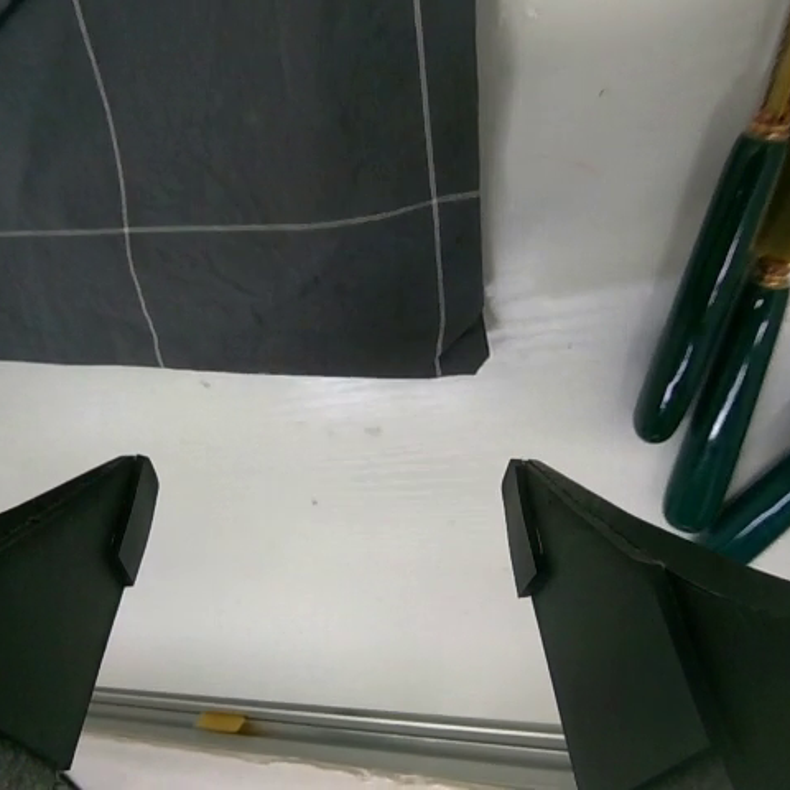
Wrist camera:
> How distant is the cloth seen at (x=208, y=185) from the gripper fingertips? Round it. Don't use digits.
Nine centimetres
